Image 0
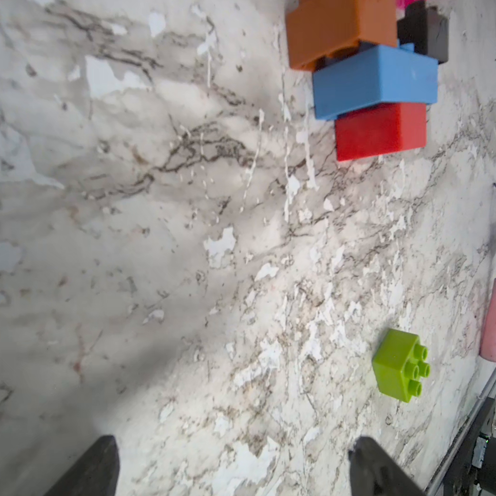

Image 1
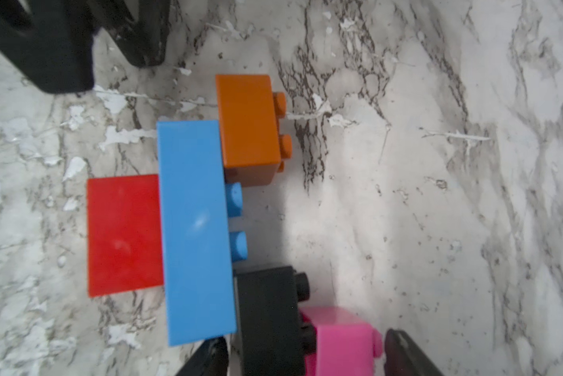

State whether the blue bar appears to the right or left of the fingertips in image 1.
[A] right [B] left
B
